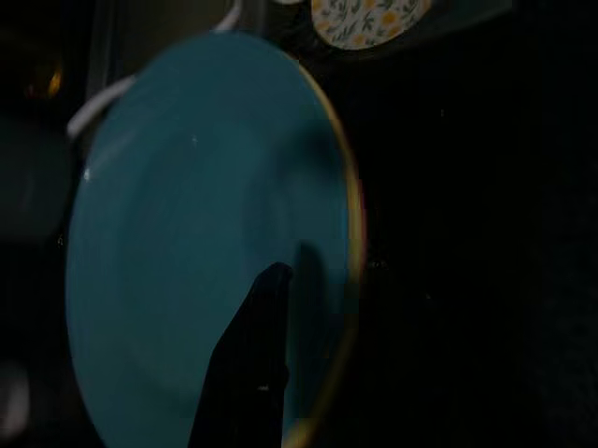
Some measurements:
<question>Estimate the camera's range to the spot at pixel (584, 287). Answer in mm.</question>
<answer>About 99 millimetres.</answer>
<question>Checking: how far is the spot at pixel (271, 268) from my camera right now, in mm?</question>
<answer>107 millimetres from the camera.</answer>
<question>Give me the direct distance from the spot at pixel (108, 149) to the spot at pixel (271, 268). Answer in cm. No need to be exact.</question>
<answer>The distance is about 15 centimetres.</answer>
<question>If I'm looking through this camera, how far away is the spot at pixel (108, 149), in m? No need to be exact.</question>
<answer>Roughly 0.21 metres.</answer>
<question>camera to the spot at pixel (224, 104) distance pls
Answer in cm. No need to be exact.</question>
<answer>The spot at pixel (224, 104) sits about 16 centimetres away.</answer>
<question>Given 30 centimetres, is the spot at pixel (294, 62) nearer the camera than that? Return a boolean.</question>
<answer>True</answer>
